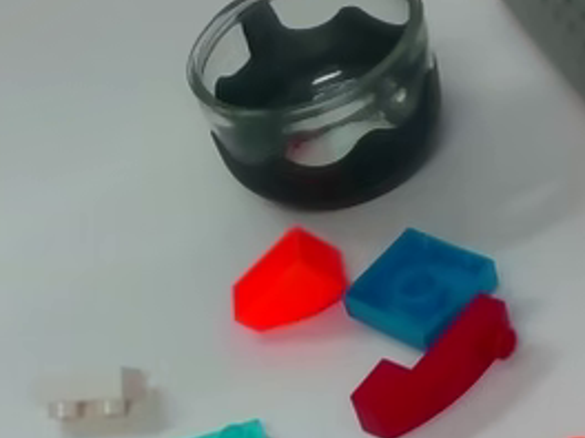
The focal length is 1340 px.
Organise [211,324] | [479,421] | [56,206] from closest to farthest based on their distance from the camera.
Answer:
[479,421], [211,324], [56,206]

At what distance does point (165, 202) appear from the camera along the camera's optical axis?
1.566 feet

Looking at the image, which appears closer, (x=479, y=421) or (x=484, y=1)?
(x=479, y=421)

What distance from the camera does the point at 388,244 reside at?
430mm

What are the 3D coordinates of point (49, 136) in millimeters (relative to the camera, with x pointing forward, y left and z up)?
(528, 96, 33)

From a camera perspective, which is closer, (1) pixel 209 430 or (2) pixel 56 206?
(1) pixel 209 430

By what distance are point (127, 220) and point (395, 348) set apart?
125 millimetres

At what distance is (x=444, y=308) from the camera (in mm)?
387

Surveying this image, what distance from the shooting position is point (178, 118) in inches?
20.11

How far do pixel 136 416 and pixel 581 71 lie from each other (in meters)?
0.171

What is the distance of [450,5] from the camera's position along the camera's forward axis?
0.510 meters

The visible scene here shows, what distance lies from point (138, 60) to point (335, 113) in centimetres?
15.8

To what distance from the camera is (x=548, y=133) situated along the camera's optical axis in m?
0.445

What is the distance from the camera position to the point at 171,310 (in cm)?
43.6

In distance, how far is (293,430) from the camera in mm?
385

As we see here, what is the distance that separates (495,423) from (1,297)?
18.7 cm

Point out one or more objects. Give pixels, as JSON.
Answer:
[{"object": "glass teacup", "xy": [317, 85]}]

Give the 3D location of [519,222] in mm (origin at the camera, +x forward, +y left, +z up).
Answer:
(420, -69, -1)
